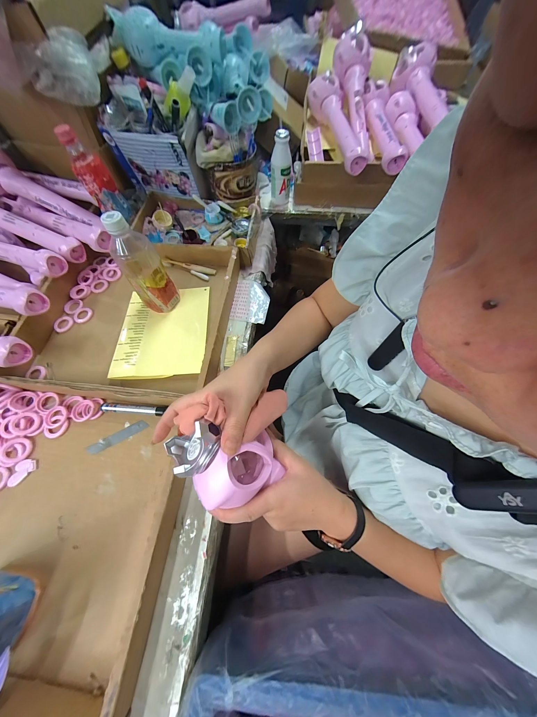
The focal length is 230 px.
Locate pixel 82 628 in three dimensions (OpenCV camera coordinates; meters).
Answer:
(-0.232, 0.336, 0.283)

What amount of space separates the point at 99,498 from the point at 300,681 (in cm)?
33.9

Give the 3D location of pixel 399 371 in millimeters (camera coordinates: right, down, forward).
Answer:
(134, 13, 232)

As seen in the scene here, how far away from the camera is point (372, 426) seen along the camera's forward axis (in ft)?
0.85

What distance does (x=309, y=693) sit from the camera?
0.24 metres

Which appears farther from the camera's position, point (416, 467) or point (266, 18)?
point (266, 18)

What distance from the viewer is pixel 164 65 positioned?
1.546 ft

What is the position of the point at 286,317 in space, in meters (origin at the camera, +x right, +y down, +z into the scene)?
(0.029, -0.067, 0.368)

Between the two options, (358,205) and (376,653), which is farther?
(358,205)

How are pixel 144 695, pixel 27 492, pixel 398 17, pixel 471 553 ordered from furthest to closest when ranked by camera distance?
1. pixel 398 17
2. pixel 27 492
3. pixel 144 695
4. pixel 471 553

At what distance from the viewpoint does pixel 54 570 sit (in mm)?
308

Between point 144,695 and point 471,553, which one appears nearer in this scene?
point 471,553

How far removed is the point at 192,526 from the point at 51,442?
0.28 m

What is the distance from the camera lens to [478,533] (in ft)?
0.56

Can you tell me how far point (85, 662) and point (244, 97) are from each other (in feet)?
3.04

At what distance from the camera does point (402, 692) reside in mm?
249

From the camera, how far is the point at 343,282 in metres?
0.26

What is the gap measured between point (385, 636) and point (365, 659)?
4.6 cm

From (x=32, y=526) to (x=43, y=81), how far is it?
2.390 feet

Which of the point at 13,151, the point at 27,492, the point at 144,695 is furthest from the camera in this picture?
the point at 13,151

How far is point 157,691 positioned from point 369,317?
49.4cm

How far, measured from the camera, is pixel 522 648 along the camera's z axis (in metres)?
0.13

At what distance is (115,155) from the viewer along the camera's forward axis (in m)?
0.52
